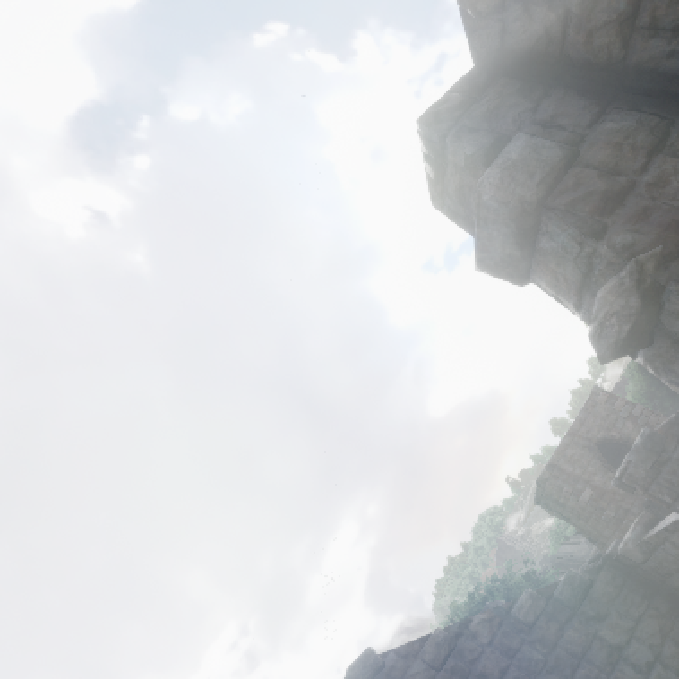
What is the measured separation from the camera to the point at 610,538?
2973cm

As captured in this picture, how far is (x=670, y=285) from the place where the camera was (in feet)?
11.5

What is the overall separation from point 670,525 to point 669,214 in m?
6.78

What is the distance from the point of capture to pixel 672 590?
34.0 feet

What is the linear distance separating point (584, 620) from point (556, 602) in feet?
1.81

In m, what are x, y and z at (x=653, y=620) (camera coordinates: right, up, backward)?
(5.69, -5.18, -10.31)

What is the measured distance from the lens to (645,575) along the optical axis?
1064 centimetres

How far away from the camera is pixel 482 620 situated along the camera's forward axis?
10747mm

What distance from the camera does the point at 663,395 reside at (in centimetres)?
7877

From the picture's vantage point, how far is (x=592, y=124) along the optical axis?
178 inches

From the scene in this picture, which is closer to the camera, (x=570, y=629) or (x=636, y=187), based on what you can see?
(x=636, y=187)

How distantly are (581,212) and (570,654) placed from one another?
9401 mm

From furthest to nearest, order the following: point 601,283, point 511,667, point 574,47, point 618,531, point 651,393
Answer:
point 651,393 > point 618,531 > point 511,667 > point 574,47 > point 601,283

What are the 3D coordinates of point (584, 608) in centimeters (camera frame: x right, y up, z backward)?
(460, -512, -1060)

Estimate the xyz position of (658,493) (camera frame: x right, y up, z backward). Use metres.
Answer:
(4.18, -2.08, -7.64)

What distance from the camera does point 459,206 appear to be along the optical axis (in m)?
5.01

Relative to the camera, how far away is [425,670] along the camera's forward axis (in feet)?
34.0

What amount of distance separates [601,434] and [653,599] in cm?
2050

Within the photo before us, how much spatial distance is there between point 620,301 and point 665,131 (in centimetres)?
146

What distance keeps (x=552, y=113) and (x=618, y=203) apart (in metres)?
1.09

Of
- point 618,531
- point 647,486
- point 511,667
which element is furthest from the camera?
point 618,531

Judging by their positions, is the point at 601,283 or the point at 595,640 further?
the point at 595,640

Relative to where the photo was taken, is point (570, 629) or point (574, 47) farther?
point (570, 629)
